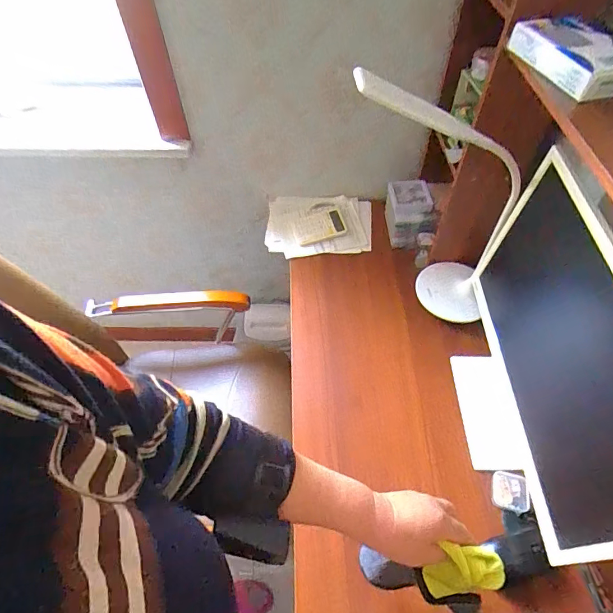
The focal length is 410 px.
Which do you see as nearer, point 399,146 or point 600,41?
point 600,41

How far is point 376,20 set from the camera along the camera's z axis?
0.891 m

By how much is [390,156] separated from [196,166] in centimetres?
51.5

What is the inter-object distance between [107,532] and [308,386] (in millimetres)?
657

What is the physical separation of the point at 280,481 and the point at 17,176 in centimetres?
112.6

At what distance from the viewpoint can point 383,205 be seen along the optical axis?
3.448 ft

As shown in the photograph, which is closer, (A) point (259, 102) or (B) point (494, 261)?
(B) point (494, 261)

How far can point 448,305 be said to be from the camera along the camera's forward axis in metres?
0.868

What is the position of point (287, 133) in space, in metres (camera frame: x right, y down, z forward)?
(-0.047, -0.440, 1.055)

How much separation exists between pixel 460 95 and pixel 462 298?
41.6 centimetres

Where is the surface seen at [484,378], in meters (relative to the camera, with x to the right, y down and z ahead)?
(0.355, 0.144, 0.791)

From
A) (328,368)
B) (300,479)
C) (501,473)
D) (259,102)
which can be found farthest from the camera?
(259,102)

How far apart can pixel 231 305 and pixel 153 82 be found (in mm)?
520

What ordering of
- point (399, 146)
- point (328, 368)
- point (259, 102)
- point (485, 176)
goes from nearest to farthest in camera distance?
point (485, 176) < point (328, 368) < point (259, 102) < point (399, 146)

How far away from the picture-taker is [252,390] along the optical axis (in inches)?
40.61

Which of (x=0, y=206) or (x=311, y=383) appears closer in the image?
(x=311, y=383)

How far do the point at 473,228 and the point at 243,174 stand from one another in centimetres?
61.0

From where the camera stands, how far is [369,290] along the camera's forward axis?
3.146ft

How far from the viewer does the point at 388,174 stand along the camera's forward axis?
1147mm

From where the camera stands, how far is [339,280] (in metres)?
0.989

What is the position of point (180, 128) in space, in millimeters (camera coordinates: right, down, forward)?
(-290, -414, 975)

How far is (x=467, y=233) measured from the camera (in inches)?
34.49

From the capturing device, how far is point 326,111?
0.997 metres
